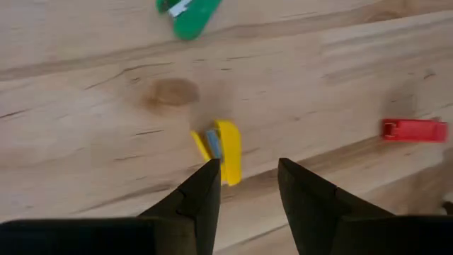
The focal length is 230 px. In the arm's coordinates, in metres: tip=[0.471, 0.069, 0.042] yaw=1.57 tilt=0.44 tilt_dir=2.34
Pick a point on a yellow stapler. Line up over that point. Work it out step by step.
Yellow stapler: at (221, 150)
Going straight down, the gripper lands at: (231, 155)
Offset right in the picture ≈ -0.006 m
Offset up in the picture ≈ 0.003 m
Picture right, in the arm's axes = (cos(yaw), sin(yaw)) = (cos(1.57), sin(1.57)) = (0.001, 1.000)
Picture up, in the arm's axes = (-sin(yaw), cos(yaw)) = (-1.000, 0.001)
Move = offset right × picture right + offset up × picture up = -0.006 × (0.001, 1.000) + 0.003 × (-1.000, 0.001) = (-0.003, -0.006) m
Goal = tip + move = (0.471, 0.069) + (-0.003, -0.006) = (0.468, 0.063) m
Distance to move = √((-0.003)² + (-0.006)²) = 0.007 m
Lined up to begin with (within 0.02 m)? 0.007 < 0.02, so yes
